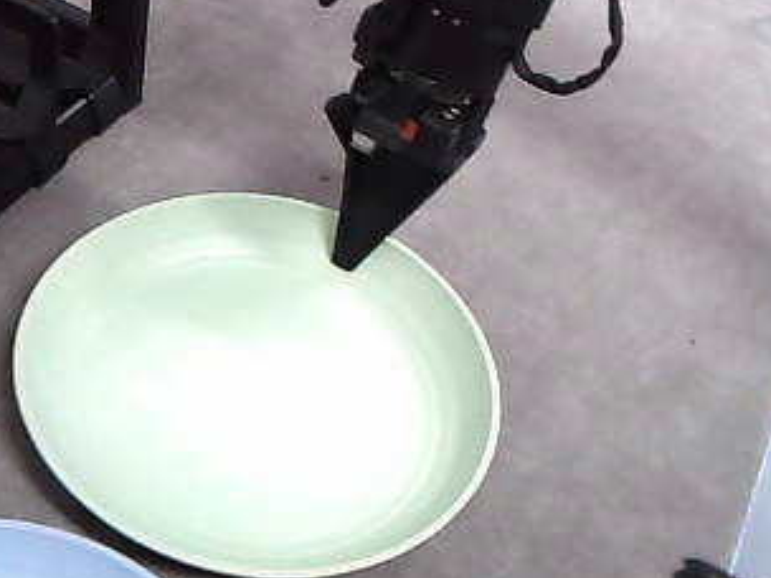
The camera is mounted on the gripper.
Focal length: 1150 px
Laying a cloth over one half of the frame, right or left, which half leaves the part of the pale green plate at 265,409 covered?
left
Laying a cloth over one half of the frame, left or right, which half leaves the part of the pale green plate at 265,409 covered?
left
